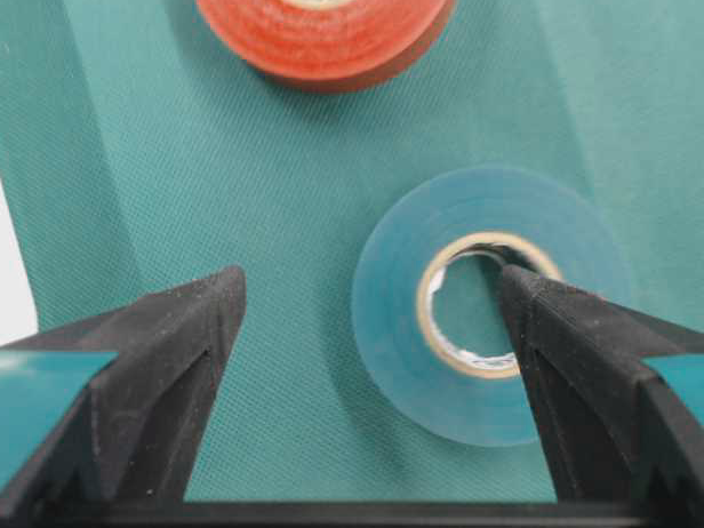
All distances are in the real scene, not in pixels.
The straight-line distance between the spot at (668, 232) and the spot at (684, 26) is 2.2 in.
The spot at (564, 335) has a depth from the camera of 4.8 in.
Looking through the camera, the spot at (442, 85) is about 8.0 in away.
In this image, the depth of the spot at (684, 26) is roughly 7.7 in.
Measured from the camera, the spot at (681, 158) is 7.7 in away.
From the look of it, the spot at (668, 232) is 7.7 in from the camera.
The distance of the spot at (442, 85) from the spot at (564, 335) is about 4.0 in.
